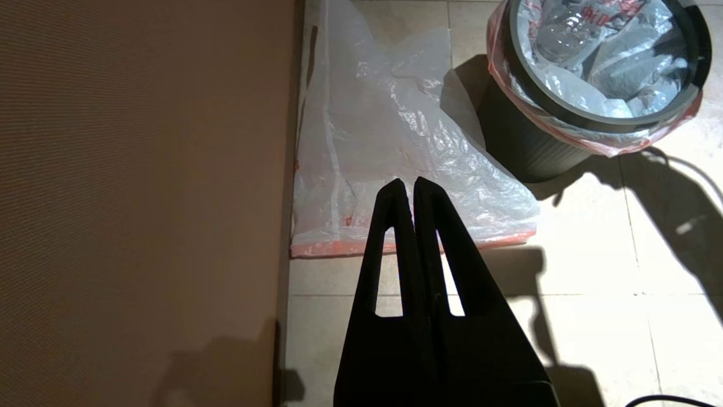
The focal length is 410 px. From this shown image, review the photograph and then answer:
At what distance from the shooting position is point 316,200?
703 millimetres

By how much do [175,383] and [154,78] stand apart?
0.225 metres

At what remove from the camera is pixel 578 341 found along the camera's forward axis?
677 mm

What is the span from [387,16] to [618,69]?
0.499 metres

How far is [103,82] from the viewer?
24.0 centimetres

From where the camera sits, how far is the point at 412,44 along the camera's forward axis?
0.775 m

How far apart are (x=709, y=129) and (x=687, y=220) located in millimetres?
189

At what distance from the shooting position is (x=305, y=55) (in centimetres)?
82.7

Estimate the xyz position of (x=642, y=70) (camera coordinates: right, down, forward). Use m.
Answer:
(0.371, -0.176, 0.545)

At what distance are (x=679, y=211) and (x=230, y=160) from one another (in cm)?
77.0

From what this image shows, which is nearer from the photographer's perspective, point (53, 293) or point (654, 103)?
point (53, 293)

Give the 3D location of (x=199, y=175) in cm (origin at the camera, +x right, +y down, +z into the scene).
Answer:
(-13.5, -2.3, 35.0)

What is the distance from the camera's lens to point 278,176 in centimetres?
64.3

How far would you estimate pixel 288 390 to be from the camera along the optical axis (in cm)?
66.1

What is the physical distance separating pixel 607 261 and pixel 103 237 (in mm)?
748

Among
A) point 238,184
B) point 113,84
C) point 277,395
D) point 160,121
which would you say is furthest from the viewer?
point 277,395

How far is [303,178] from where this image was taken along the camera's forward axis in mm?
726

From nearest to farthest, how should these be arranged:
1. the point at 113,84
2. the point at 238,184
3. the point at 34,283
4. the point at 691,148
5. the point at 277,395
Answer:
the point at 34,283
the point at 113,84
the point at 238,184
the point at 277,395
the point at 691,148

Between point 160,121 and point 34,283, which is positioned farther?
point 160,121

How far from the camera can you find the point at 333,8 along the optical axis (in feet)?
2.258

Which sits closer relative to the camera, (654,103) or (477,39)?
(654,103)

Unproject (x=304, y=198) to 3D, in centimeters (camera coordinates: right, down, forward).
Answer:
(-9.8, -0.9, 71.9)

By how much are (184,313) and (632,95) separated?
585mm
